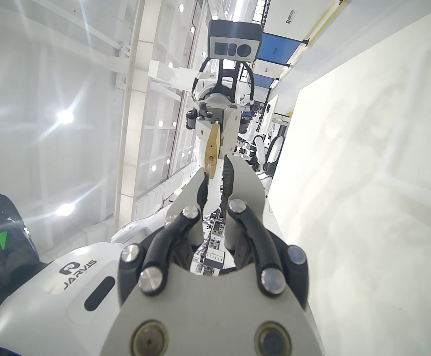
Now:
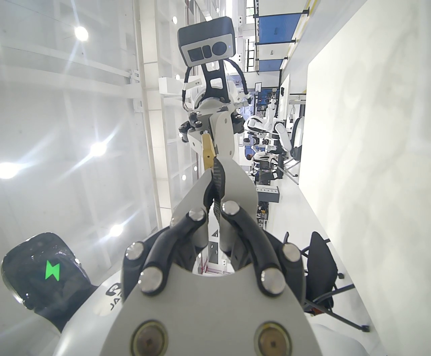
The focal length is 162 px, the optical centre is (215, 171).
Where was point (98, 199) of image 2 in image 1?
[53, 171]
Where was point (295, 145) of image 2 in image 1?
[269, 160]
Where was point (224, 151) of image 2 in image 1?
[227, 145]
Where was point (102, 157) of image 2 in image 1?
[67, 126]
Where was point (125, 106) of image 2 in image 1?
[107, 77]
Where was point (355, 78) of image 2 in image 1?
[339, 113]
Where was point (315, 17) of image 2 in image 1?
[312, 49]
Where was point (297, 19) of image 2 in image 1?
[296, 46]
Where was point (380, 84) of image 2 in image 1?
[360, 123]
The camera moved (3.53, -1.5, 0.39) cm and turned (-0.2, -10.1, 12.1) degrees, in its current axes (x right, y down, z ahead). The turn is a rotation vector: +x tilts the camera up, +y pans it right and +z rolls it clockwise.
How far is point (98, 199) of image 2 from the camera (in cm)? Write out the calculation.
Same point in image 1: (53, 171)
Lens distortion: too large to triangulate
Depth ≈ 299.7 cm
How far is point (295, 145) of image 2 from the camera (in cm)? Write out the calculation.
Same point in image 1: (269, 160)
Lens distortion: small
Without the rotation = (269, 160) rotated by (0.2, 10.1, -12.1) degrees = (299, 143)
Disparity in x = 299 - 295 = 4 px, too small to triangulate
Depth ≈ 269.5 cm
